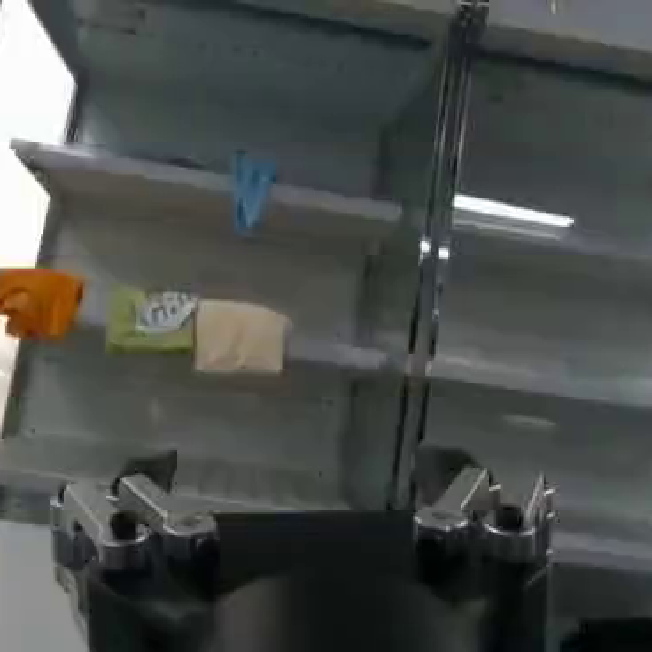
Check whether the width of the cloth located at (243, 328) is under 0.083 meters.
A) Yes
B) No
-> B)
